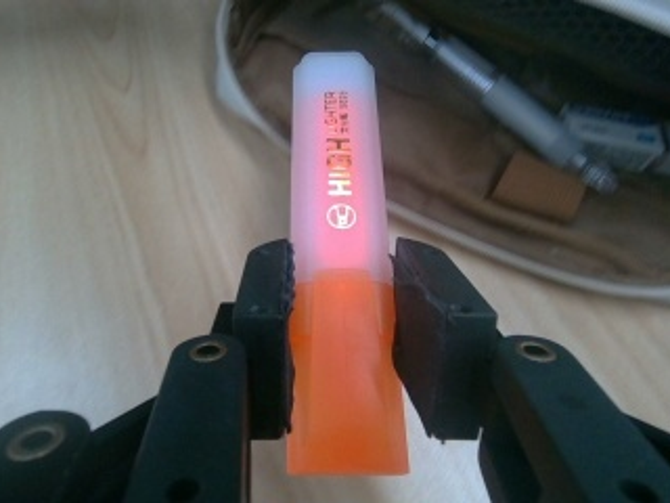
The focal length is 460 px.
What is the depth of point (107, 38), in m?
0.221
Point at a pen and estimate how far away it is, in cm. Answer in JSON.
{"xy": [490, 89], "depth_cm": 17.3}
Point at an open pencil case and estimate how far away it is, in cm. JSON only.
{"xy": [444, 170], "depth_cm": 16.8}
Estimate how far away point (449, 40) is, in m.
0.184
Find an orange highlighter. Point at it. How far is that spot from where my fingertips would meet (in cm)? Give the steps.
Where the fingertips would meet: pixel (338, 286), depth ≈ 11.2 cm
Orange highlighter: pixel (338, 210), depth ≈ 9.5 cm
Forward = object depth − fingertip depth = 9.5 − 11.2 = -1.7 cm
Right of the fingertips ≈ -0.1 cm
Down from the fingertips ≈ -1.7 cm
Distance = √(forward² + right² + down²) = √((-1.7)² + (-0.1)² + (-1.7)²) = 2.4 cm
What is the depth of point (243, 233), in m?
0.167
